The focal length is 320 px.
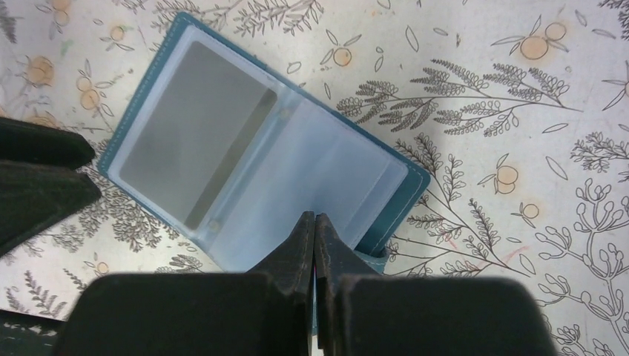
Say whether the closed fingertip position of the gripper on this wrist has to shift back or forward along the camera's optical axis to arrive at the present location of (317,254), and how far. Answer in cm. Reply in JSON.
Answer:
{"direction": "back", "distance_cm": 5.3}

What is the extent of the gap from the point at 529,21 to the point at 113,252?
255mm

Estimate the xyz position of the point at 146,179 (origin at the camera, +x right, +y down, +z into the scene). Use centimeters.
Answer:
(-9.6, -0.1, 17.9)

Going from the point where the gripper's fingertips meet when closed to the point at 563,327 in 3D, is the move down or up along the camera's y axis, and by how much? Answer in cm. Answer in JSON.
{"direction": "down", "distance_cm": 5.1}

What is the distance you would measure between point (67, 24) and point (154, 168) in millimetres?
105

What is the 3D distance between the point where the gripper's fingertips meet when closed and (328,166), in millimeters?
27

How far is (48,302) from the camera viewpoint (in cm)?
20.2

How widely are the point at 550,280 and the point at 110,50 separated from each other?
0.872 feet

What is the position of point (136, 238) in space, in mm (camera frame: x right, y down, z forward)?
(-107, 34, 189)

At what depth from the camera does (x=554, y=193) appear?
0.149 meters

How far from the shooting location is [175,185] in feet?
0.576

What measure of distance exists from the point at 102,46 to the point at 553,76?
240 millimetres

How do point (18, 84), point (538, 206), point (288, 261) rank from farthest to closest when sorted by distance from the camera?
point (18, 84), point (538, 206), point (288, 261)

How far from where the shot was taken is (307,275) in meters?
0.079

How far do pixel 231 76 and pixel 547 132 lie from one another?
0.513ft

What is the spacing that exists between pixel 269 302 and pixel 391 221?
0.130 meters

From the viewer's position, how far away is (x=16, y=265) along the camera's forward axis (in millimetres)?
205

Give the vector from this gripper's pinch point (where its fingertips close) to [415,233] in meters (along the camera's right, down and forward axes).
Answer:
(0.050, 0.008, 0.012)

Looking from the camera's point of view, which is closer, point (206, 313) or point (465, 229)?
point (206, 313)

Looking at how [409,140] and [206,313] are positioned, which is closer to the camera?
[206,313]

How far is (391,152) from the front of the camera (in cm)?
16.0

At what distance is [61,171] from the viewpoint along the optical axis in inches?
4.14

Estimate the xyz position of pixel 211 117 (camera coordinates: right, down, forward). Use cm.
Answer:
(-5.6, -3.4, 16.8)

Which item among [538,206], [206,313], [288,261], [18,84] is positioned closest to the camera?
[206,313]

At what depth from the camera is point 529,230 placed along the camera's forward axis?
152 mm

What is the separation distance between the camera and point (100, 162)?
18.7cm

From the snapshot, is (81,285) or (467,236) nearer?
(467,236)
